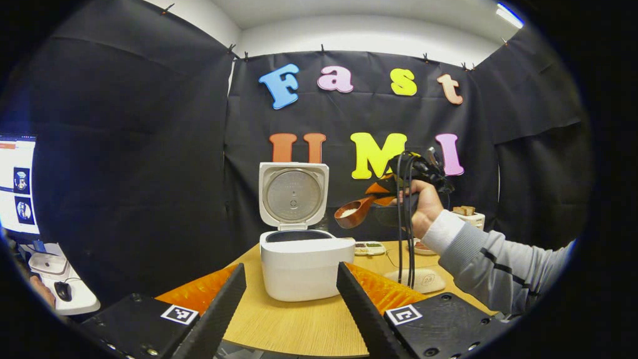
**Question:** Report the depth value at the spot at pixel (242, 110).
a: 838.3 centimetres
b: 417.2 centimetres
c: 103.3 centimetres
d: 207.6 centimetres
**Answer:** c: 103.3 centimetres

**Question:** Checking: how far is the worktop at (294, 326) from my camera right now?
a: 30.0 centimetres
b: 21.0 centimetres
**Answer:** a: 30.0 centimetres

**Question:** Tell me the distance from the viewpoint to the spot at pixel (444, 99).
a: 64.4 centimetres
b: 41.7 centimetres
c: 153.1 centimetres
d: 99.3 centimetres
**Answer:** d: 99.3 centimetres

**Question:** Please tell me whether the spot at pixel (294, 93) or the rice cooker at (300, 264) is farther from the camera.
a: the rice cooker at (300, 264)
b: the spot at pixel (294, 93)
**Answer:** b: the spot at pixel (294, 93)

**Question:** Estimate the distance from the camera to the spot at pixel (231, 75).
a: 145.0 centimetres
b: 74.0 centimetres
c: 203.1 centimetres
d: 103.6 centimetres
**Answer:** d: 103.6 centimetres

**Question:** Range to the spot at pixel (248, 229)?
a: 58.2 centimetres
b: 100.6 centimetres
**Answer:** b: 100.6 centimetres

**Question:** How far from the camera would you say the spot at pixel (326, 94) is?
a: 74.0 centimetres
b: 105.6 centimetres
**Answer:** b: 105.6 centimetres

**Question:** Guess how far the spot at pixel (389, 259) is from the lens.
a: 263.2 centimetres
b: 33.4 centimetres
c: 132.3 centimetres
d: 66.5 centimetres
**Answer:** d: 66.5 centimetres

